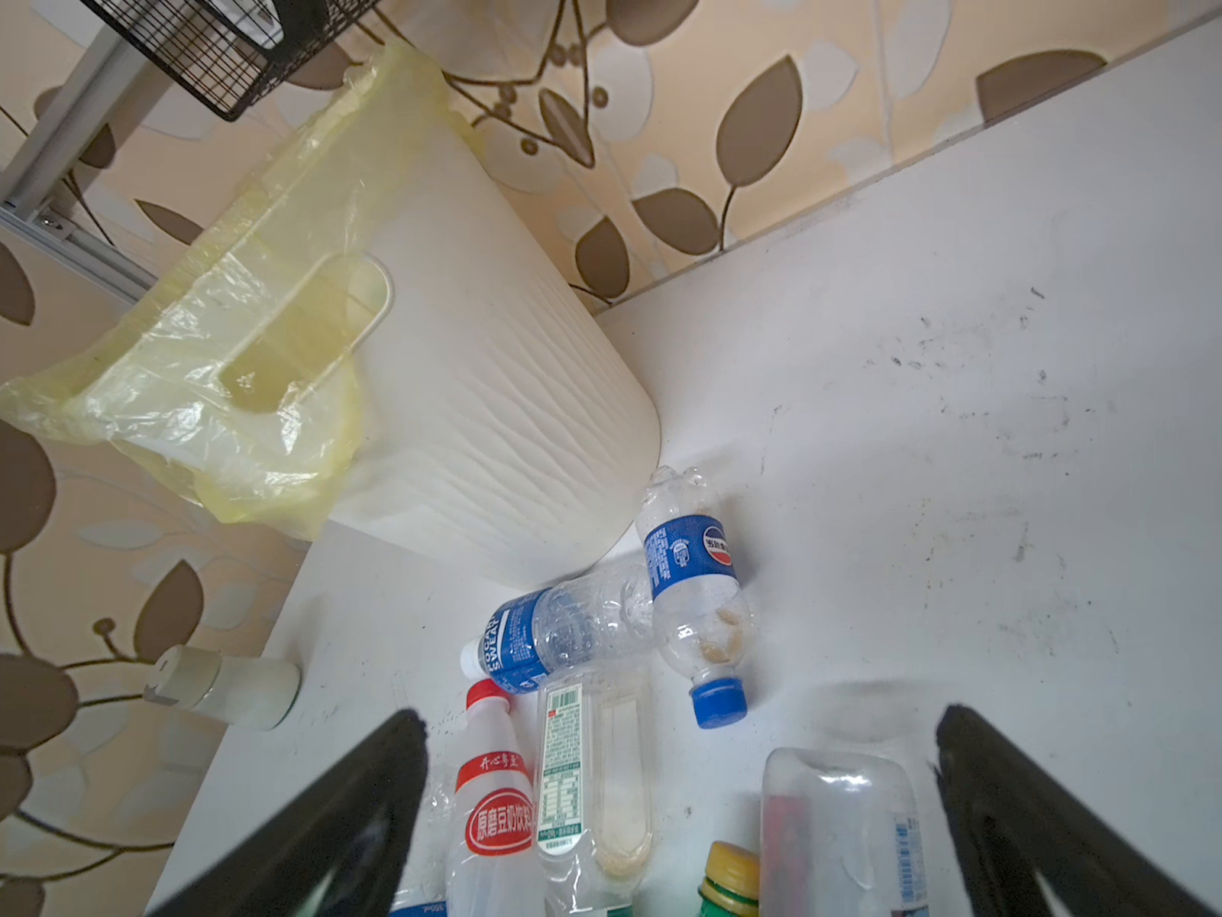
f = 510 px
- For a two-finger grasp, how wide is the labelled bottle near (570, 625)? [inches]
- 2 inches.
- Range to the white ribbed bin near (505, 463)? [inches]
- 13 inches.
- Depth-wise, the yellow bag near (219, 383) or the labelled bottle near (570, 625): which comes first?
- The yellow bag.
